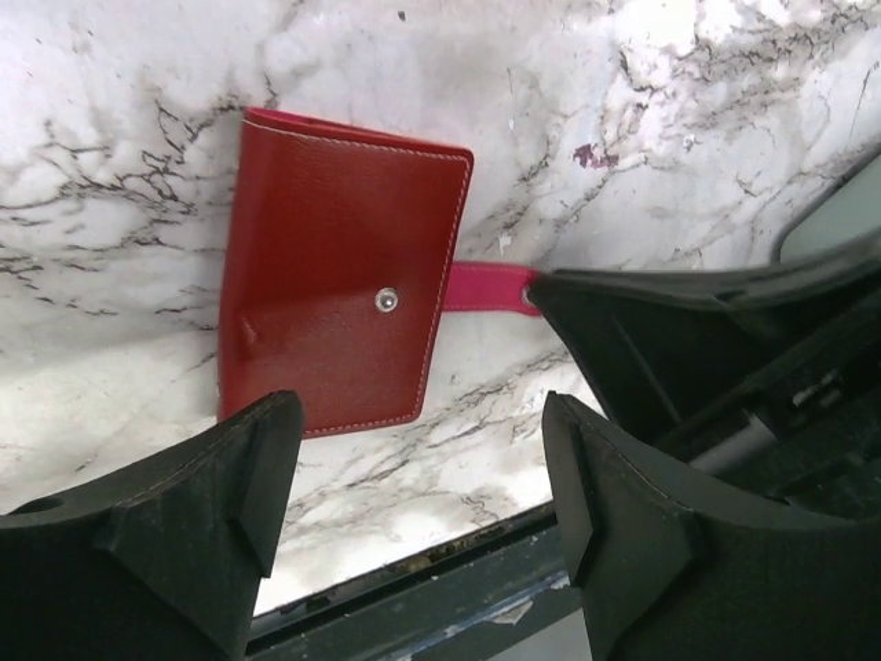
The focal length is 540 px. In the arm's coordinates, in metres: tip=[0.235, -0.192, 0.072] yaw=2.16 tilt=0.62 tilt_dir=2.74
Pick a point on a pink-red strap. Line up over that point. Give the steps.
Pink-red strap: pixel (482, 285)
Going straight down, the gripper lands at: (358, 334)
Gap right in the picture ~ 0.059 m
Gap up in the picture ~ -0.002 m
Picture right, in the arm's axes = (cos(yaw), sin(yaw)) = (cos(2.16), sin(2.16)) = (-0.556, 0.831)
Picture up, in the arm's axes = (-sin(yaw), cos(yaw)) = (-0.831, -0.556)
Move = gap right * picture right + gap up * picture up = 0.059 * (-0.556, 0.831) + (-0.002) * (-0.831, -0.556) = (-0.031, 0.050) m
Goal = tip + move = (0.235, -0.192) + (-0.031, 0.050) = (0.204, -0.142) m
Distance to move = sqrt((-0.031)**2 + 0.050**2) = 0.059 m
Lined up to begin with (within 0.02 m)? 0.059 >= 0.02, so no
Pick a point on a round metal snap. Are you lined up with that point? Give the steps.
Round metal snap: pixel (387, 296)
Going straight down, the gripper lands at: (358, 334)
Gap right in the picture ~ 0.011 m
Gap up in the picture ~ 0.012 m
Picture right, in the arm's axes = (cos(yaw), sin(yaw)) = (cos(2.16), sin(2.16)) = (-0.556, 0.831)
Picture up, in the arm's axes = (-sin(yaw), cos(yaw)) = (-0.831, -0.556)
Move = gap right * picture right + gap up * picture up = 0.011 * (-0.556, 0.831) + 0.012 * (-0.831, -0.556) = (-0.016, 0.002) m
Goal = tip + move = (0.235, -0.192) + (-0.016, 0.002) = (0.219, -0.190) m
Distance to move = sqrt((-0.016)**2 + 0.002**2) = 0.016 m
Lined up (within 0.02 m)? 0.016 < 0.02, so yes
